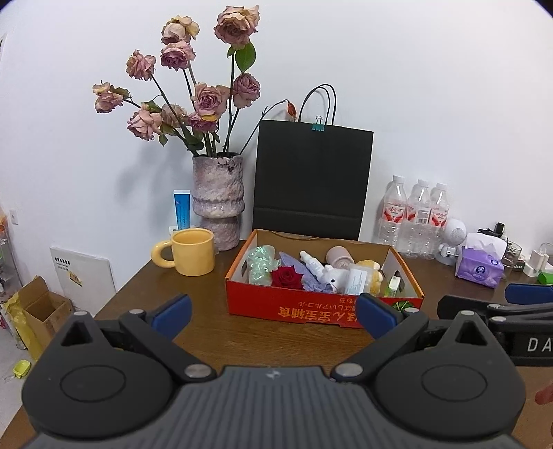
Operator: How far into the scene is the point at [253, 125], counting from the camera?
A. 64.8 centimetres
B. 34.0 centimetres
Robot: A
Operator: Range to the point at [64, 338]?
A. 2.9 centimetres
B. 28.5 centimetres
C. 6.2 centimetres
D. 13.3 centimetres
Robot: C
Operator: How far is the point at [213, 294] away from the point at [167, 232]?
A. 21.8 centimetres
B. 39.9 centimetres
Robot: B
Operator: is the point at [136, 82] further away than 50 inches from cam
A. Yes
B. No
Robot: B
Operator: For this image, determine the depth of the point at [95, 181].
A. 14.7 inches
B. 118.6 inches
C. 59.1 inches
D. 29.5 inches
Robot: D
